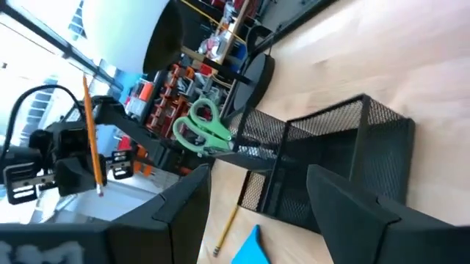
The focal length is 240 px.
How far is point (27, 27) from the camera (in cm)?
202.9
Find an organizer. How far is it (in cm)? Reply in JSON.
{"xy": [376, 147], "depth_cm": 16.6}
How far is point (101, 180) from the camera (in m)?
0.361
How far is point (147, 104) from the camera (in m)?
2.199
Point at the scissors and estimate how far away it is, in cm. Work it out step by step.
Position in the image: (211, 130)
Edge pixels: (180, 143), (220, 122)
Size in pixels = √((220 - 180)² + (143 - 122)²) = 45 px
Actual size ≈ 6.5 cm
Depth = focal length · actual size / size in pixels = 240 · 6.5 / 45 = 34.7 cm
